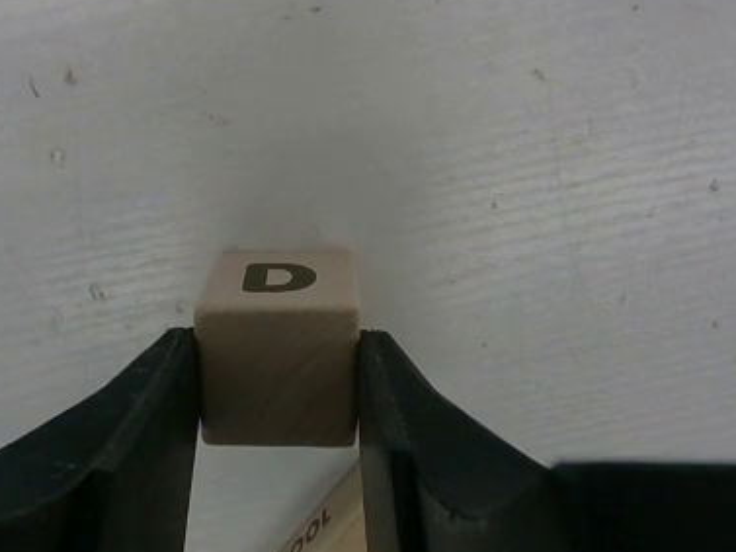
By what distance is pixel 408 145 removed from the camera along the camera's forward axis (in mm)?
155

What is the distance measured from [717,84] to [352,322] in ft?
0.284

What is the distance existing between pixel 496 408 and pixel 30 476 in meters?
0.120

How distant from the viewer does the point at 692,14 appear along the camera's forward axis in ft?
0.485

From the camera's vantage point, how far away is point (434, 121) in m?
0.153

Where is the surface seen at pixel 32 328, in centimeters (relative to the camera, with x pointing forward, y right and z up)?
(16.5, -7.5, -1.2)

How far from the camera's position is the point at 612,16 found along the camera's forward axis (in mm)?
147

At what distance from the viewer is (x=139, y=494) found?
9.4cm

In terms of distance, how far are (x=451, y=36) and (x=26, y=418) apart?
128 millimetres

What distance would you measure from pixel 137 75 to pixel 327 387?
0.072 metres

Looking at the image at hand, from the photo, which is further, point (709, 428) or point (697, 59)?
point (709, 428)

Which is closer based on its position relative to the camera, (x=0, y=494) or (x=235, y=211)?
(x=0, y=494)

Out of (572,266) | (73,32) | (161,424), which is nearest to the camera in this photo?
(161,424)

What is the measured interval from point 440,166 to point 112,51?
6.9 cm

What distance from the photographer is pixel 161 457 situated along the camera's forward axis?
10.7 cm

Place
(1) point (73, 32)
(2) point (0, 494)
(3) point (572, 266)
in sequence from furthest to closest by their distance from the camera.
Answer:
1. (3) point (572, 266)
2. (1) point (73, 32)
3. (2) point (0, 494)

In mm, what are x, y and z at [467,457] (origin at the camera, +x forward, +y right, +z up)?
(85, 11, -20)

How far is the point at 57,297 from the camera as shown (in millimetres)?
163

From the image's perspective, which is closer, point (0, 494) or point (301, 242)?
point (0, 494)

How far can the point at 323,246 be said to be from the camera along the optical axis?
0.161 meters

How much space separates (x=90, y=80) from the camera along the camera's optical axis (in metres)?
0.147

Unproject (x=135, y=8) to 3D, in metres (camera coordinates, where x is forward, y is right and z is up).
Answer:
(0.143, -0.045, 0.052)

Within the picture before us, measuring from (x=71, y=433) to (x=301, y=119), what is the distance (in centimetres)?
8.3
